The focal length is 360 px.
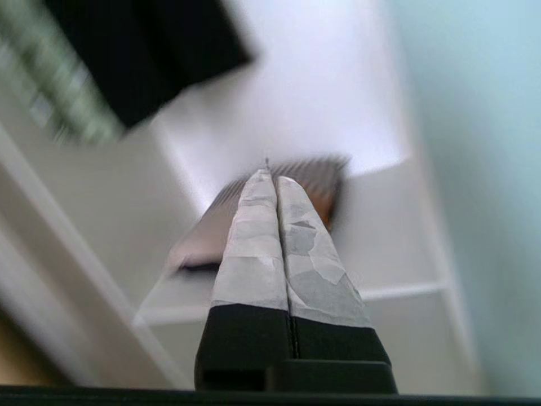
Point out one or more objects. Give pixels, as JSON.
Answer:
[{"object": "cushion", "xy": [317, 180]}]

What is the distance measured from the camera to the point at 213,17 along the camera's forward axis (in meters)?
0.799

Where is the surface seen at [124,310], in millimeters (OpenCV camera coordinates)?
(-372, 274, 897)

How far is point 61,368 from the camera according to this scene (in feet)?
2.785

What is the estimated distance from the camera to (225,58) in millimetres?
844

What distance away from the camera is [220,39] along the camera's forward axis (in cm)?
82.3

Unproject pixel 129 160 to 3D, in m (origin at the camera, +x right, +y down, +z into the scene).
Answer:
(-0.385, -0.115, 0.960)

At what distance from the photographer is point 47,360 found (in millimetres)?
831

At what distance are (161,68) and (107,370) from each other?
2.445ft

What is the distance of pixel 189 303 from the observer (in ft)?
2.873

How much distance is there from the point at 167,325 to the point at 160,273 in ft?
0.489

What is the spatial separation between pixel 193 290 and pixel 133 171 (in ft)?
1.186

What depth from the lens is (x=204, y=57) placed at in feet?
2.687

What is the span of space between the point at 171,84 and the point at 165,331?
62.3 centimetres

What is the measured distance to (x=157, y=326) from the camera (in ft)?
3.043
